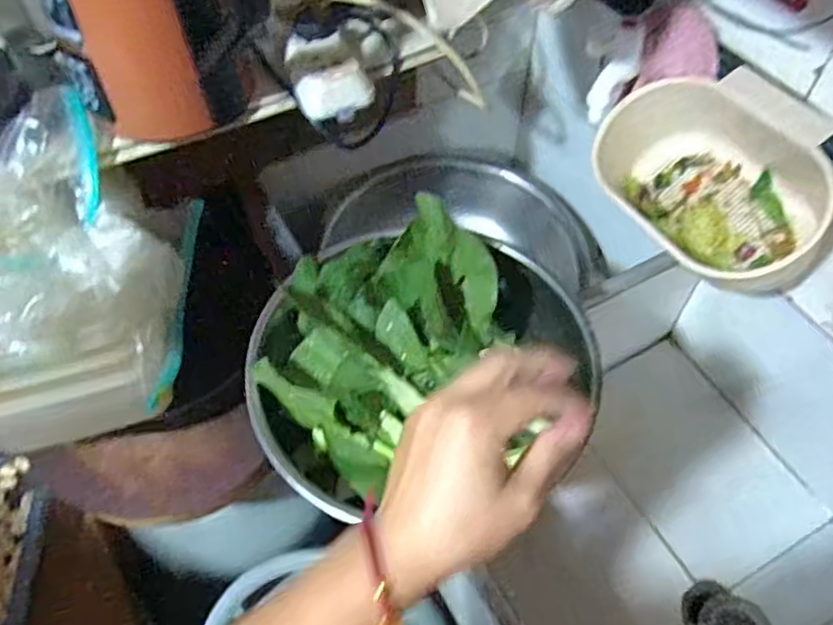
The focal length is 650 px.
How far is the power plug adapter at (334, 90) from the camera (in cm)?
56.9
